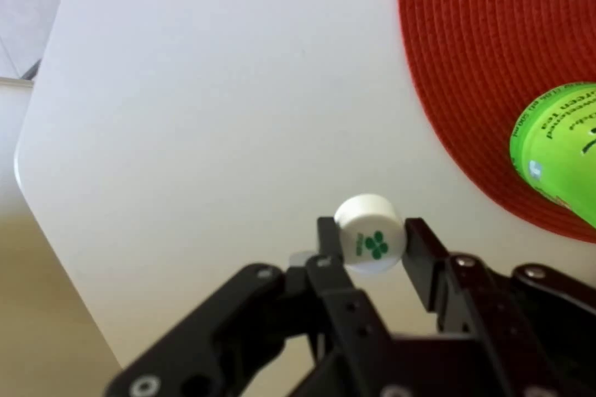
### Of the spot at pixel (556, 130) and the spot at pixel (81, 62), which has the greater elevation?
the spot at pixel (556, 130)

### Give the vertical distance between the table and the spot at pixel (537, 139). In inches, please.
1.3 in

